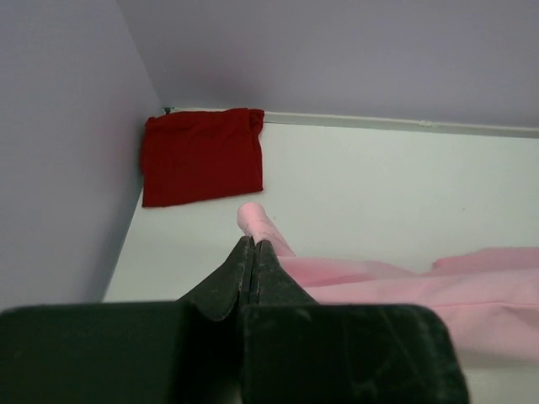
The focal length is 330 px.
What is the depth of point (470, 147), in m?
0.704
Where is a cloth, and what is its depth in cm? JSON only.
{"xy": [199, 155], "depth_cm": 68.6}
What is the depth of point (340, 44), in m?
0.603
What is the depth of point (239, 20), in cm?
58.3
